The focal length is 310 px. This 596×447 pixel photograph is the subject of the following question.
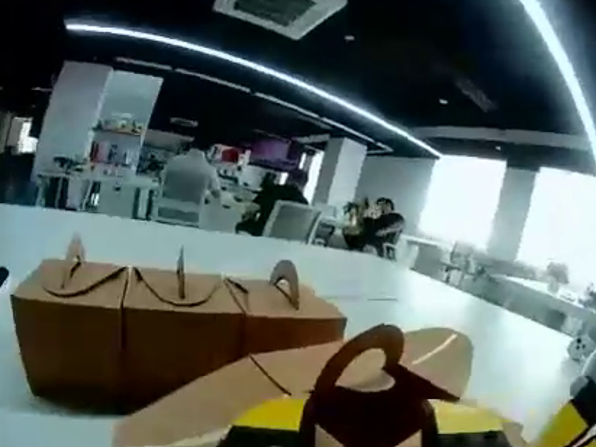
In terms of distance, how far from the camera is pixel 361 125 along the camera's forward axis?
5.15 m

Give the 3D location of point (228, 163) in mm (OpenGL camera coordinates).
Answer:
(-1357, 1158, -5705)

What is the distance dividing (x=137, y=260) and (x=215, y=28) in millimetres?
3235

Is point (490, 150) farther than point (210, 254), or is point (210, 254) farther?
point (490, 150)

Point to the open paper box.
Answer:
(370, 417)

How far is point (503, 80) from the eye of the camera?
232.3 centimetres

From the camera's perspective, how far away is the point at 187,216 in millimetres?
2629

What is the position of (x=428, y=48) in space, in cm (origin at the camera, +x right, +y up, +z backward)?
(112.1, 171.5, -237.9)

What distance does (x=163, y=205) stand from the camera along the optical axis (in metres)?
2.55

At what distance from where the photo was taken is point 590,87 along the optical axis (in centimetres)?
153.6

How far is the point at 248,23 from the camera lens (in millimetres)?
2666

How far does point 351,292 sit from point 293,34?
267.7cm

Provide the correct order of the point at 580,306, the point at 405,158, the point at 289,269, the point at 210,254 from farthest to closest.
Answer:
the point at 405,158 → the point at 580,306 → the point at 210,254 → the point at 289,269

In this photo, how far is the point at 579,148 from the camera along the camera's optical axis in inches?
96.16

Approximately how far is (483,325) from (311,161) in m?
5.53

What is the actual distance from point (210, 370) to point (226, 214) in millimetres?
2856

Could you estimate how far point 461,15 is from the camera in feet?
5.69

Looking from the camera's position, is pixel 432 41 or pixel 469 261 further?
pixel 469 261
